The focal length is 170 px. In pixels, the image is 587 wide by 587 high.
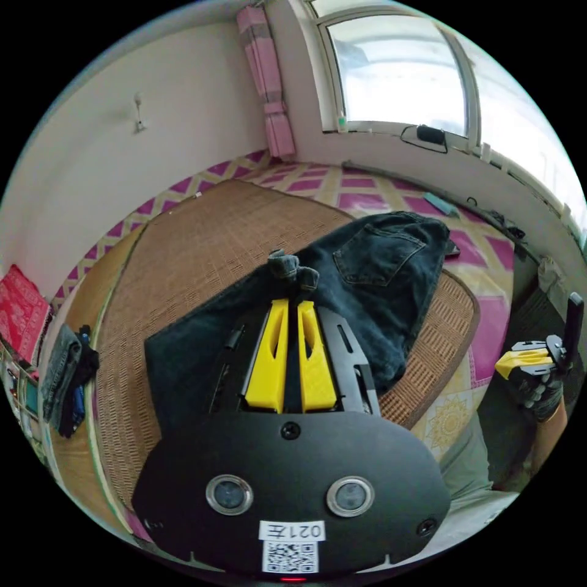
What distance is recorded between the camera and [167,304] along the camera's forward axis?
0.296 m

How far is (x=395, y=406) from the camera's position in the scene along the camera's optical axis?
14.7cm

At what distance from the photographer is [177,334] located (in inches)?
9.36

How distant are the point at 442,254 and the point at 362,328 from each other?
234 mm

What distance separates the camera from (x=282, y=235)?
0.389 metres

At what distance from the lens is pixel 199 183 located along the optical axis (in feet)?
3.974

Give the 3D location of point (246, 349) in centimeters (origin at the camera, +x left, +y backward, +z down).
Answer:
(2.5, -8.1, 2.5)

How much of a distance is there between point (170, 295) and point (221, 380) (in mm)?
347

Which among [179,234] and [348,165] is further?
[348,165]

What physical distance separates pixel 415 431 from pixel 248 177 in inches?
60.32

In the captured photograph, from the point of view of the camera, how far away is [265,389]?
6.4 centimetres

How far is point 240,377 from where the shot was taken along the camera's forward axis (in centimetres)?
6.7

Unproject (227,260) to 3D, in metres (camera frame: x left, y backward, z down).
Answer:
(0.152, -0.356, -0.080)

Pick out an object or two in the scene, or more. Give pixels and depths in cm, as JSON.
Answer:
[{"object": "blue pants", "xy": [367, 275], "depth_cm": 25.7}, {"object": "woven brown mat", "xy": [202, 244], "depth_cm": 43.6}]

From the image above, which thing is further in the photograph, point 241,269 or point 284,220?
point 284,220

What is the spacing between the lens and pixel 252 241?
391 mm

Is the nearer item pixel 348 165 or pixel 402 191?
pixel 402 191

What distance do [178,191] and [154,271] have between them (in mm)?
1312
